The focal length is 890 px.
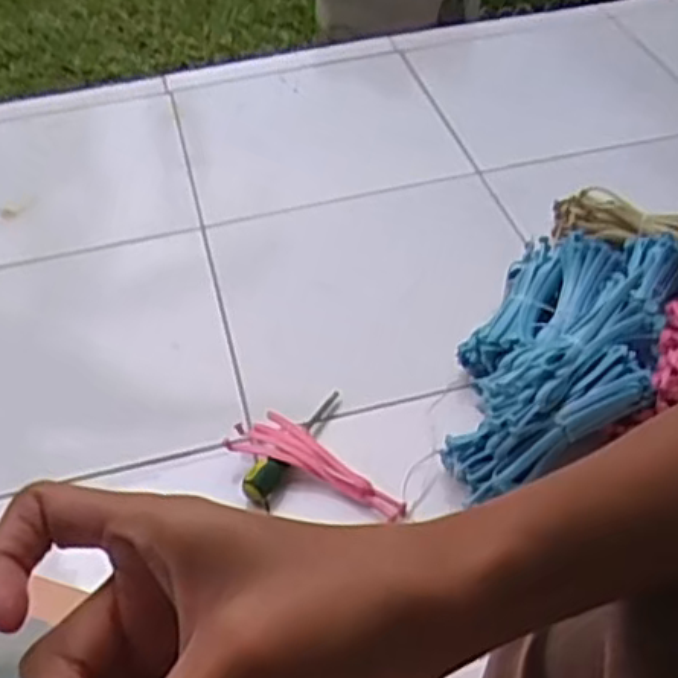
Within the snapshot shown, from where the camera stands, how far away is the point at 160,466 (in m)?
0.90

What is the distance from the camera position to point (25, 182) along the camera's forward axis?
1376 millimetres

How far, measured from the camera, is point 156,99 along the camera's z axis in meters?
1.41

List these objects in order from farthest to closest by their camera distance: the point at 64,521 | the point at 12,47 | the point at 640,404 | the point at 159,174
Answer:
1. the point at 12,47
2. the point at 159,174
3. the point at 640,404
4. the point at 64,521

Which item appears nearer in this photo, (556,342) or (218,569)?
(218,569)

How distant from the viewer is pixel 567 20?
4.916 feet

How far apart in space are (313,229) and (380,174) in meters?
0.22

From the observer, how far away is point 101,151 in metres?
1.38

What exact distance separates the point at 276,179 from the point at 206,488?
0.64 metres

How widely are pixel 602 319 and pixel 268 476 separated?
362mm

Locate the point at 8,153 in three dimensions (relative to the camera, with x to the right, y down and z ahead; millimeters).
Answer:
(-500, -280, 1384)

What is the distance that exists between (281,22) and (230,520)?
6.912 feet

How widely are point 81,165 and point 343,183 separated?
403 millimetres

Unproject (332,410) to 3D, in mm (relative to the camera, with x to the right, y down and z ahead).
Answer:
(-6, 76, 937)

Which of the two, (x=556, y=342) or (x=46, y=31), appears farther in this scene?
(x=46, y=31)

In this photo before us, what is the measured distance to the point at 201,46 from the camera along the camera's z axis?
2.10m

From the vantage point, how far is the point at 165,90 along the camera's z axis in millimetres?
1417

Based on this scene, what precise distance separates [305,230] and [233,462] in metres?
0.50

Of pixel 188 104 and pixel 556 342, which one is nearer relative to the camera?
pixel 556 342

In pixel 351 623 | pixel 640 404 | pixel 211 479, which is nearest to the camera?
pixel 351 623

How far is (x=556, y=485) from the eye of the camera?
0.27 meters

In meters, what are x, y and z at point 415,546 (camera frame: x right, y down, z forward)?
(0.020, 0.054, 0.228)

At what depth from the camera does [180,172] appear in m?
1.34
